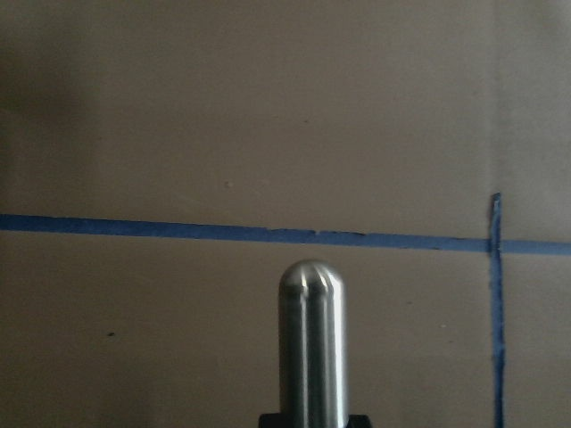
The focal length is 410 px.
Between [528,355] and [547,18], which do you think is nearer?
[528,355]

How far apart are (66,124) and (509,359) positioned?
345 millimetres

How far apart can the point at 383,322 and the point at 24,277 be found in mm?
233

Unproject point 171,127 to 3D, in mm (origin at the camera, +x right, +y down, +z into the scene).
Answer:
(-76, -59, 276)

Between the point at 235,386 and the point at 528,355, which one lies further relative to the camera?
the point at 528,355

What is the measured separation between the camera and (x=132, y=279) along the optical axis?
265 millimetres

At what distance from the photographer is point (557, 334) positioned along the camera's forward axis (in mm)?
306

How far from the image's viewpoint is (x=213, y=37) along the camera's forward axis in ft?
0.934

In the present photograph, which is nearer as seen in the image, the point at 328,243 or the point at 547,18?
the point at 328,243

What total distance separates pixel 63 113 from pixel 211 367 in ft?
0.621

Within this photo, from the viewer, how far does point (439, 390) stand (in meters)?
0.289

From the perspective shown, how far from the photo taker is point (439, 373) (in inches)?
11.42

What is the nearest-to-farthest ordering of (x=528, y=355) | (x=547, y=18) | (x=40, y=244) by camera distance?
(x=40, y=244)
(x=528, y=355)
(x=547, y=18)

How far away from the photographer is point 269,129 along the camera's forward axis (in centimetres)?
28.6

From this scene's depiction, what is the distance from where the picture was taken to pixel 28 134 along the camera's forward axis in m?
0.262

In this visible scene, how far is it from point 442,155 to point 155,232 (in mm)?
209

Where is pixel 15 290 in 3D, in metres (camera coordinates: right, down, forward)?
(-0.166, 0.045, 0.253)

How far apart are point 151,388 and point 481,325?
0.230 metres

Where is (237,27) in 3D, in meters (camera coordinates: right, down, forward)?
(-0.033, -0.131, 0.288)

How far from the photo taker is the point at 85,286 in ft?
0.853

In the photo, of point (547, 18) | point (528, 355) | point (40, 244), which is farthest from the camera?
point (547, 18)

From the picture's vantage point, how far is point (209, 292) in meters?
0.271

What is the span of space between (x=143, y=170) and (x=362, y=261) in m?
0.160
